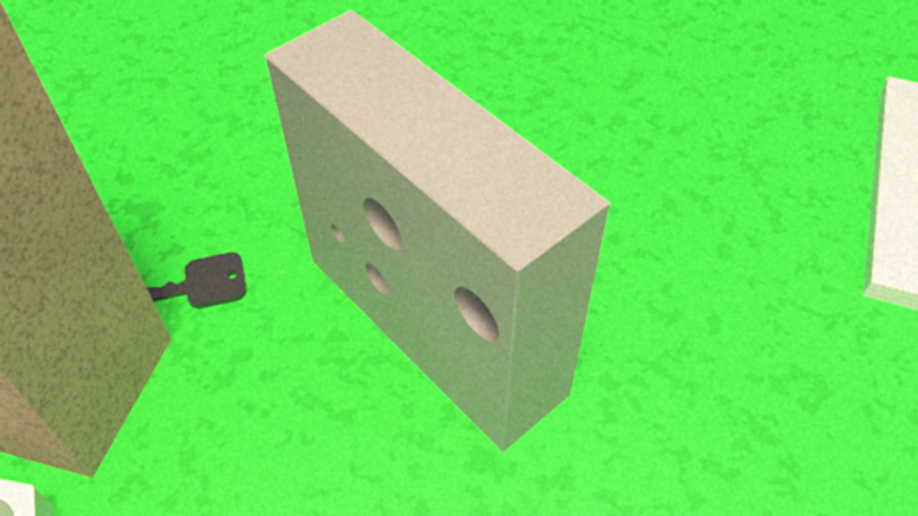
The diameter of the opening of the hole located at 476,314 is 2 centimeters.
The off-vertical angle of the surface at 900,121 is 90°.
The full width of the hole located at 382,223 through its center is 2 centimeters.
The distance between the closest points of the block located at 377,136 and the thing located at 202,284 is 3 centimeters.
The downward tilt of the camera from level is 52°.
